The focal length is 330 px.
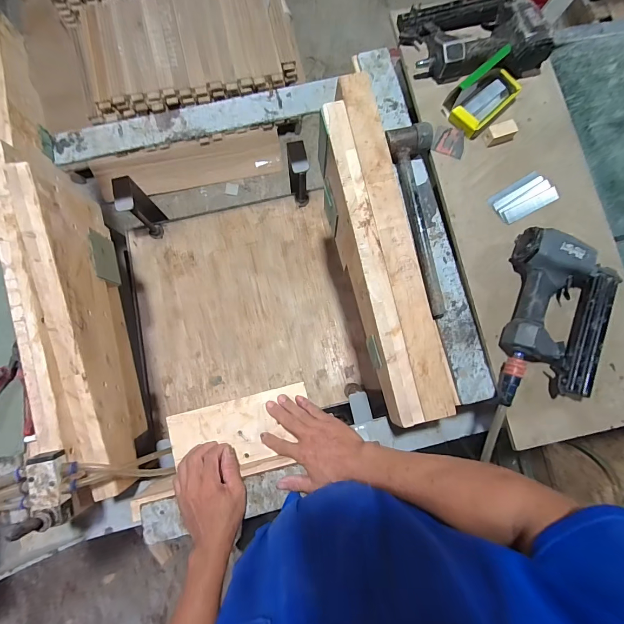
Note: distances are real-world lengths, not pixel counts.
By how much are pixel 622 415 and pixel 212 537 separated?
0.663 metres

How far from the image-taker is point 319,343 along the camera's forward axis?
3.352 feet

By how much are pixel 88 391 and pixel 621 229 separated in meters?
1.117

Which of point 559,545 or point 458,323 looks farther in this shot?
point 458,323

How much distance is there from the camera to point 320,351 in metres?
1.016

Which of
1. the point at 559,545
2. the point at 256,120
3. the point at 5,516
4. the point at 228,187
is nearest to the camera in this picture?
the point at 559,545

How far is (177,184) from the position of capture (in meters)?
1.439

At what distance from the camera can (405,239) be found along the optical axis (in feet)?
1.812

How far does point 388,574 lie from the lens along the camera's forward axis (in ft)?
0.886

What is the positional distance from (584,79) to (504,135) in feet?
1.472

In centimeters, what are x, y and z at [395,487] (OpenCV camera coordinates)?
(11.0, 23.1, 43.2)

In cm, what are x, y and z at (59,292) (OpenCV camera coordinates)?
(-40.8, -3.1, 53.0)

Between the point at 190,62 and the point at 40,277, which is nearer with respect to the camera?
the point at 40,277

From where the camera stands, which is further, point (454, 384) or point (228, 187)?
point (228, 187)

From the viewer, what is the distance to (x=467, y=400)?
542mm

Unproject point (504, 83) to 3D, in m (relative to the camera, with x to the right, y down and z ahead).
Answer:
(0.347, -0.413, 0.593)

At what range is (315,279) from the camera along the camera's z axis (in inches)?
42.42

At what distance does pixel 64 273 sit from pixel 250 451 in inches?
17.03

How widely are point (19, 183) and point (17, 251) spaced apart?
0.351 feet

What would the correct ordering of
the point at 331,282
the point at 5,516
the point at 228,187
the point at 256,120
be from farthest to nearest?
the point at 228,187
the point at 331,282
the point at 256,120
the point at 5,516

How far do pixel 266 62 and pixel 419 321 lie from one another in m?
1.131

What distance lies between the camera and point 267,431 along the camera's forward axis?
579 mm

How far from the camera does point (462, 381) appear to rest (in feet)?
1.798
